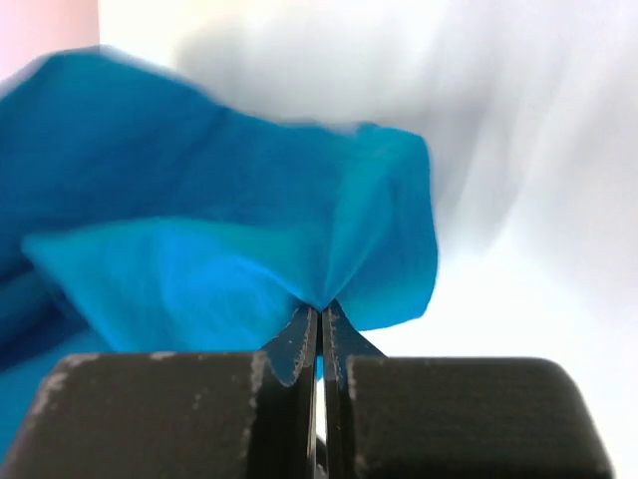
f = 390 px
Work out how far the spot at 550,128 is from the camera's viewpoint. Measure in cm. Return JSON.
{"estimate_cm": 20.5}
What's the depth to the spot at 488,45, in cm? Return JSON.
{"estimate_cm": 21.3}
What depth does the camera see the spot at 507,142 at, in cm? Return JSON.
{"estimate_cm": 22.1}
